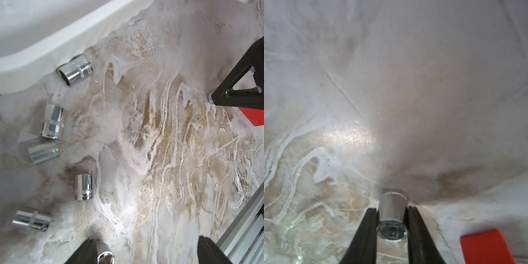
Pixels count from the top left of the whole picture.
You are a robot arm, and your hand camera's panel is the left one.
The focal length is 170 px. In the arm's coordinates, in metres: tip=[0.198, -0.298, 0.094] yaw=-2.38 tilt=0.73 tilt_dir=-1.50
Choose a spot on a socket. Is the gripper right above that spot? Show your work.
Socket: at (105, 258)
Where the gripper would land: (107, 213)
Error right in the image ≈ -0.009 m
Error up in the image ≈ -0.027 m
Image right, in the arm's axes = (cos(yaw), sin(yaw)) = (cos(-2.38), sin(-2.38)) = (-0.724, -0.690)
Image up, in the arm's axes = (-sin(yaw), cos(yaw)) = (0.690, -0.724)
Move = error right × image right + error up × image up = -0.009 × (-0.724, -0.690) + (-0.027) × (0.690, -0.724) = (-0.012, 0.026) m
New position = tip + move = (0.198, -0.298) + (-0.012, 0.026) = (0.186, -0.272) m
Length of the move = √((-0.012)² + 0.026²) = 0.029 m
Lined up (within 0.02 m)? 0.029 ≥ 0.02, so no
